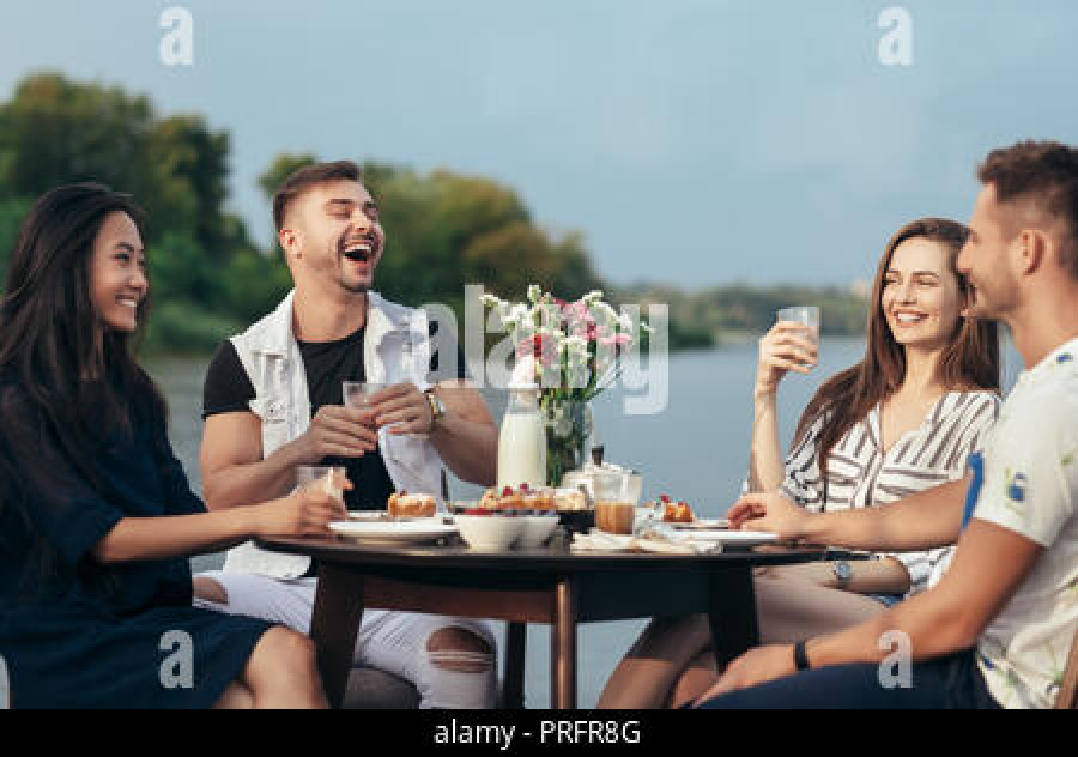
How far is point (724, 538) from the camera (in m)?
3.061
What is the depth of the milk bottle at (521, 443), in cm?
348.6
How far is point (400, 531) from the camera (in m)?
2.953
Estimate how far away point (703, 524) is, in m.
3.311
